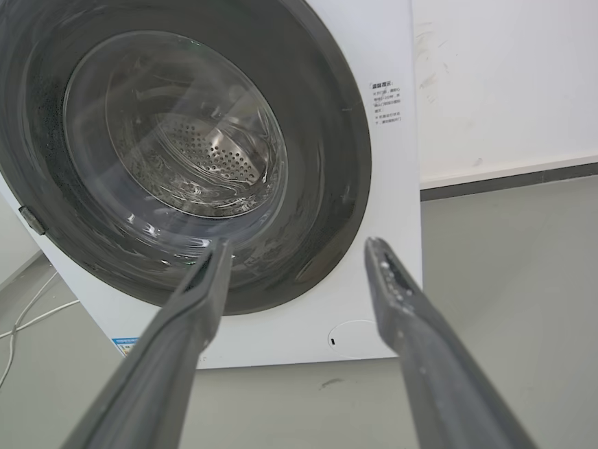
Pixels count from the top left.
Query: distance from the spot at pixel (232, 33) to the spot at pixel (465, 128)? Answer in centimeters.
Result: Approx. 86 cm.
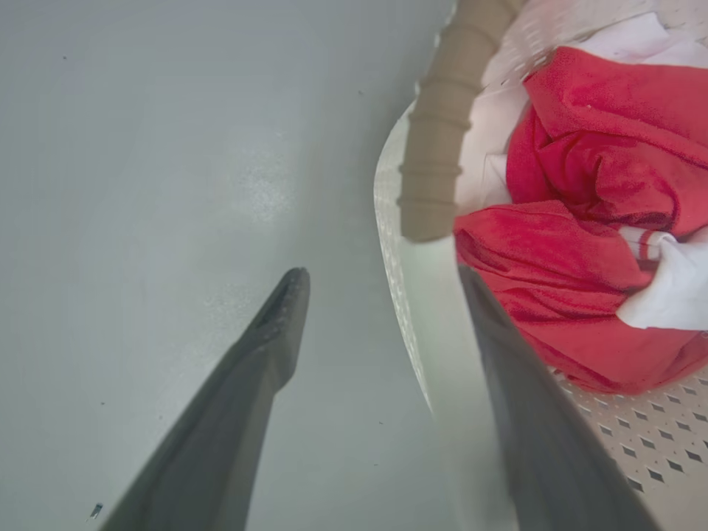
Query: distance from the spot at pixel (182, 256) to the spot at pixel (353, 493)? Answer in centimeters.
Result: Approx. 23 cm.
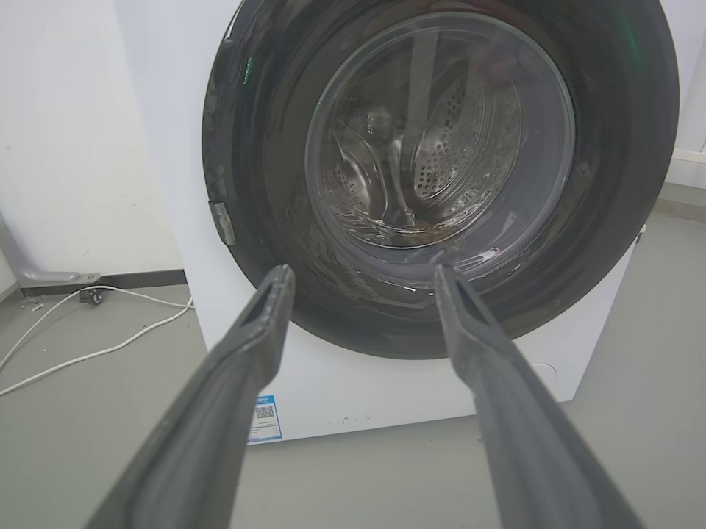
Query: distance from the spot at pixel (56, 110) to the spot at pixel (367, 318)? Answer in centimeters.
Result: Approx. 97 cm.
